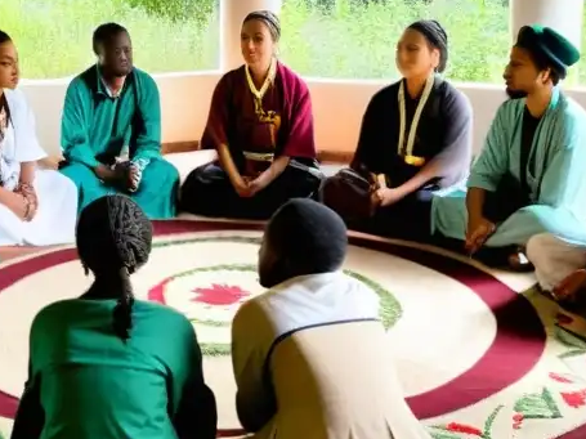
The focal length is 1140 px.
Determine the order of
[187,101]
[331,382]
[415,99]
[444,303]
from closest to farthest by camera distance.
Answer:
[331,382] → [444,303] → [415,99] → [187,101]

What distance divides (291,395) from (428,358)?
62.3 inches

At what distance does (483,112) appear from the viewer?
797cm

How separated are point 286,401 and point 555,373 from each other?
168cm

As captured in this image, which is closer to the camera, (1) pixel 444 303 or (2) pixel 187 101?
(1) pixel 444 303

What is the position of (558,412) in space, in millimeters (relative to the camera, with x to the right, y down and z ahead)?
(912, 663, 4013)

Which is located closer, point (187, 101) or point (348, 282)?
point (348, 282)

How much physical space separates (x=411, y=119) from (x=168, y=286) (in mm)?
1722

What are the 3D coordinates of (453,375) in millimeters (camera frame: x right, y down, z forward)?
(598, 578, 4311)

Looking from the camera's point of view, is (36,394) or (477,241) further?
(477,241)

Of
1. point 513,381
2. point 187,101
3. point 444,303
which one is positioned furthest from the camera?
point 187,101

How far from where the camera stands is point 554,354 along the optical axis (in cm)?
454

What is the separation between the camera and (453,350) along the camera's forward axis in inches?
179

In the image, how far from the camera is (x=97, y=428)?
2.86m

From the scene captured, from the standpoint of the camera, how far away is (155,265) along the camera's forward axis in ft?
18.4

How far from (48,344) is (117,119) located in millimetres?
3690

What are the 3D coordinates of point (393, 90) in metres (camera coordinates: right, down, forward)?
(0.55, -0.71, 6.26)

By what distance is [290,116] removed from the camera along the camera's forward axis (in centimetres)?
650

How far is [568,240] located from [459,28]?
3.79 meters

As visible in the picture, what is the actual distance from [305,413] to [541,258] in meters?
2.46

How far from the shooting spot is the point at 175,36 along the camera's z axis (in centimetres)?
893

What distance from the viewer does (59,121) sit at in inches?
328

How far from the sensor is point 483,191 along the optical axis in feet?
18.9
